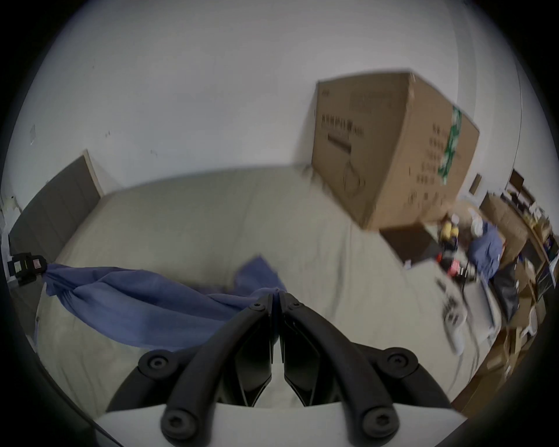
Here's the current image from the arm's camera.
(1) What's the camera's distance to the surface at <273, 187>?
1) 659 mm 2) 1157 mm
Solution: 1) 659 mm
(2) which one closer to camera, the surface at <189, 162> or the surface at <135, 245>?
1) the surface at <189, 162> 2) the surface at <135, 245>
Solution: 2) the surface at <135, 245>
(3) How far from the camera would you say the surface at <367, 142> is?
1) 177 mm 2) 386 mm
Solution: 2) 386 mm
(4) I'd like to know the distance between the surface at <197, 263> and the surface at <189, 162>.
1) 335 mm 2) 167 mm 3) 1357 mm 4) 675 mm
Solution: 4) 675 mm
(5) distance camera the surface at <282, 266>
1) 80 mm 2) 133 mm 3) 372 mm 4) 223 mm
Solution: 3) 372 mm
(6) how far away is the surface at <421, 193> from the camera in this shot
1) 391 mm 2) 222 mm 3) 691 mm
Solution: 1) 391 mm
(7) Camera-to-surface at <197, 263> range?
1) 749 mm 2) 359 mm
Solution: 2) 359 mm
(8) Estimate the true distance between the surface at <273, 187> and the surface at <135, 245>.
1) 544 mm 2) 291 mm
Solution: 1) 544 mm
